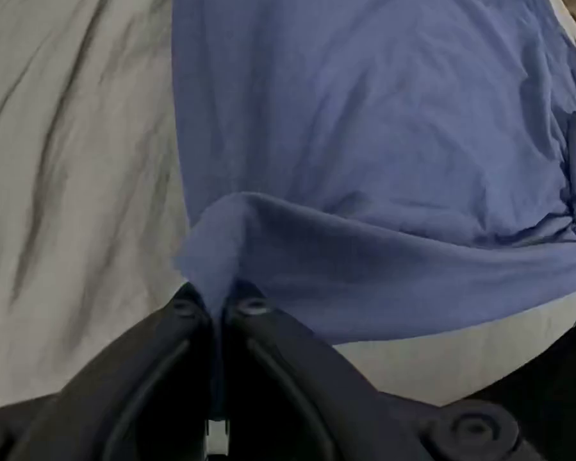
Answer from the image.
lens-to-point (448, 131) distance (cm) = 28.1
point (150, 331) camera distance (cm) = 8.4
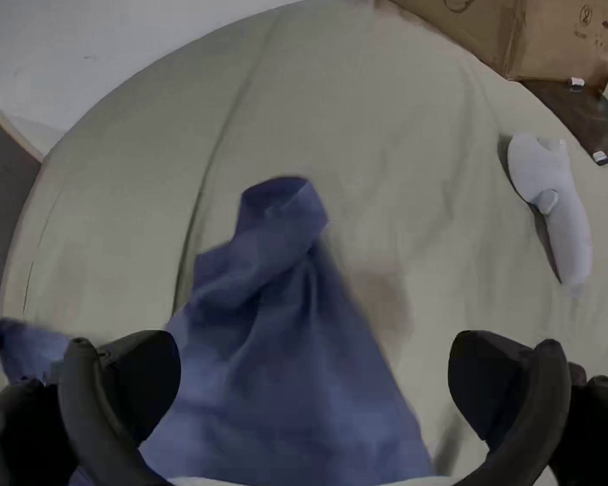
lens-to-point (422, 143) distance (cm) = 18.6
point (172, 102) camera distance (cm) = 33.3
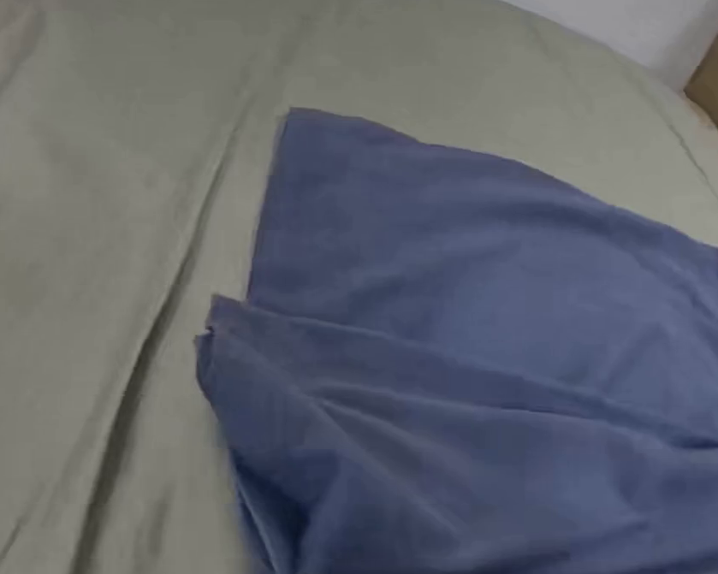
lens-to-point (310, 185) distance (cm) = 26.6
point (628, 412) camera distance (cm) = 22.0
